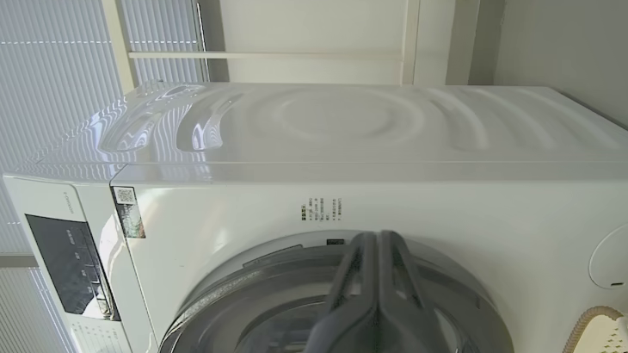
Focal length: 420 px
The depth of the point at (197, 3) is one thousand one hundred forty-one millimetres.
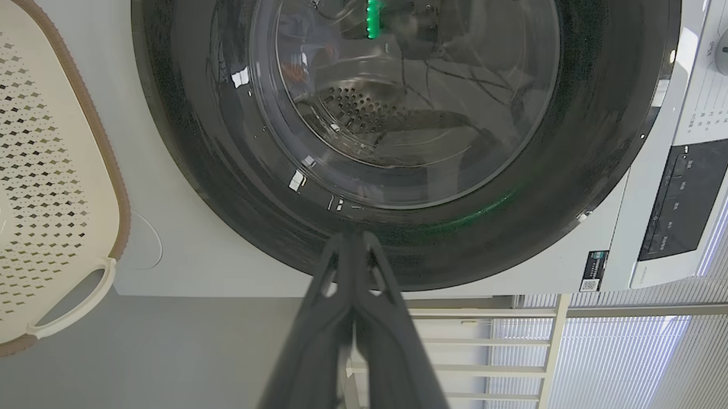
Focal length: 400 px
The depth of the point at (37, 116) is three hundred seventy-nine millimetres.
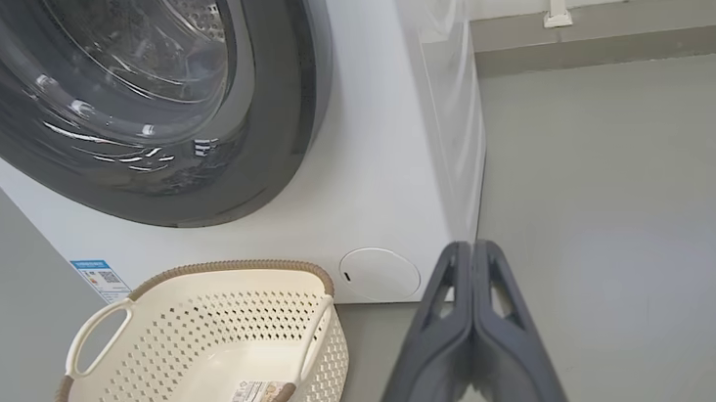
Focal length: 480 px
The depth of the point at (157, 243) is six hundred seventy-seven millimetres.
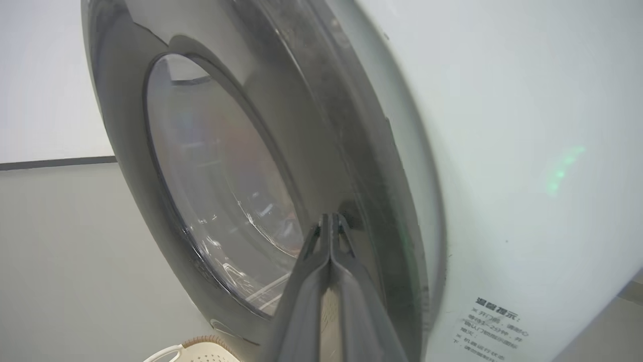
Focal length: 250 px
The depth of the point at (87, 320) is five hundred eighty-three millimetres.
